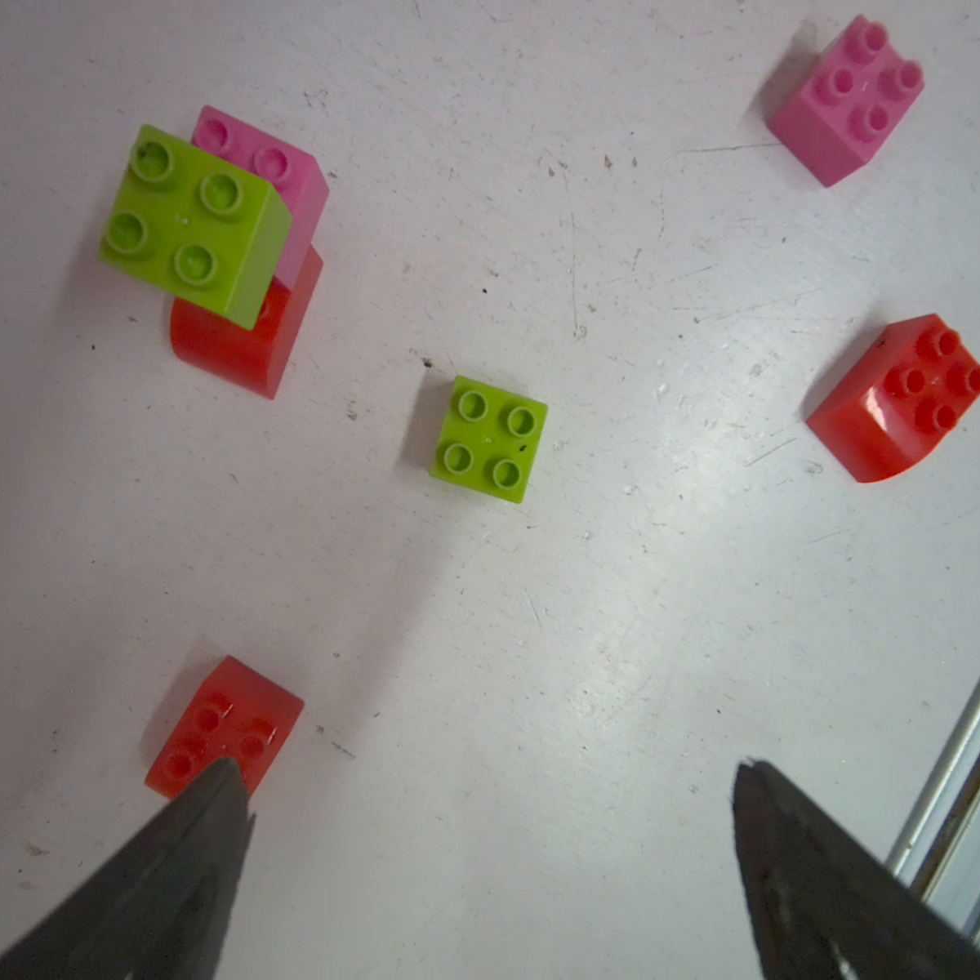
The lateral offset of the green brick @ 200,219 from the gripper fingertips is 6.6 centimetres left.
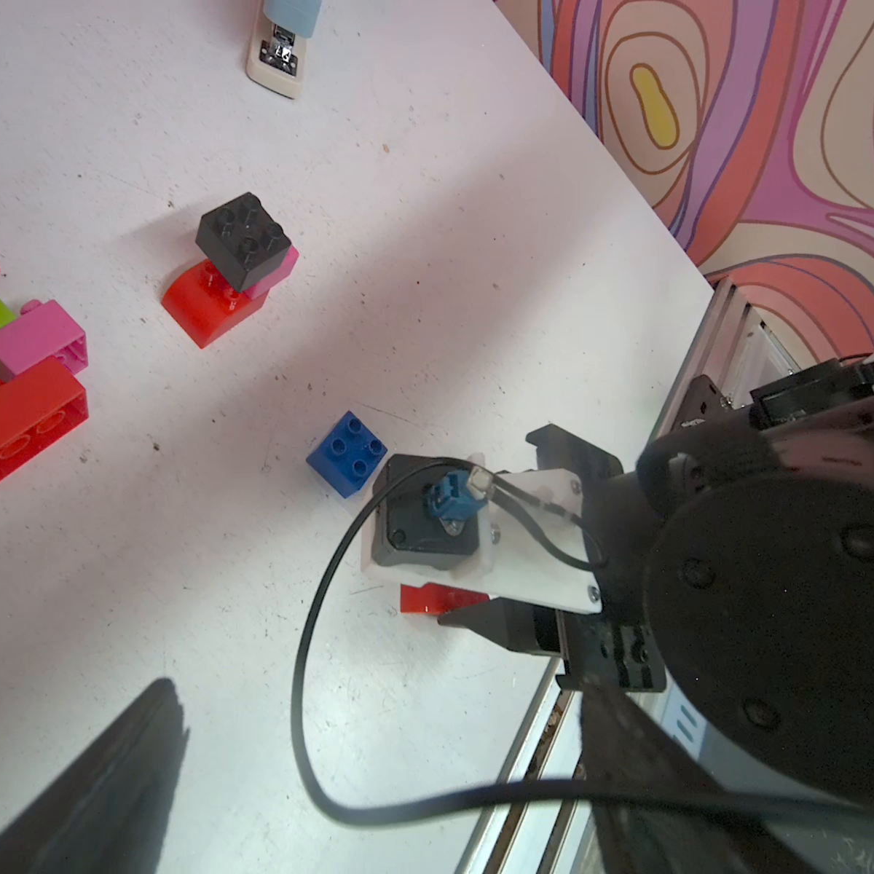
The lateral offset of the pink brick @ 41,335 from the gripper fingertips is 13.9 centimetres left.
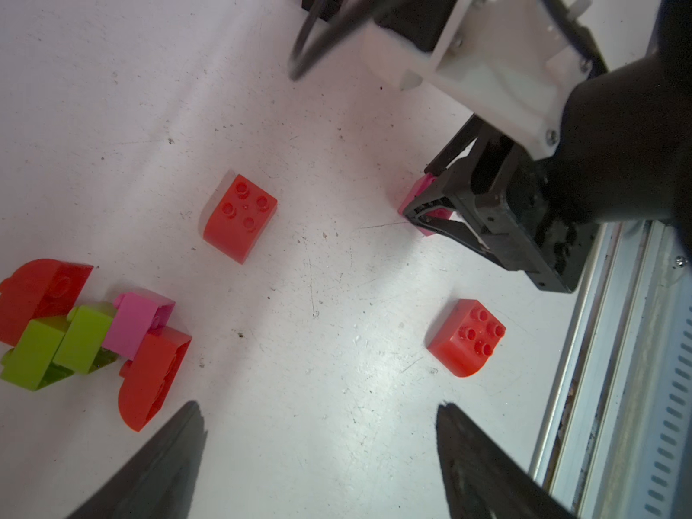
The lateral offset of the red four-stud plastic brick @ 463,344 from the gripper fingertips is 10.7 centimetres right.
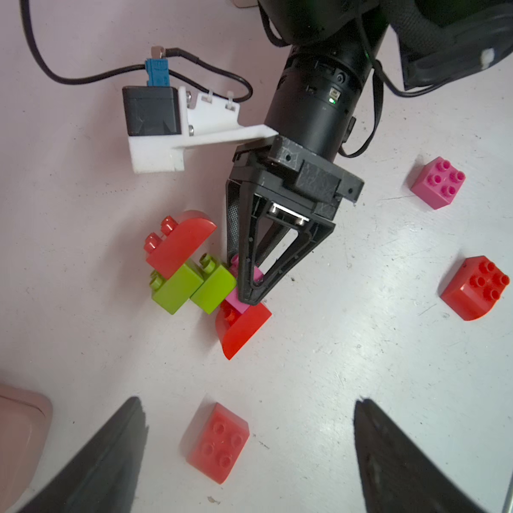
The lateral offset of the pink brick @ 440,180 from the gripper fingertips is 17.8 centimetres right.
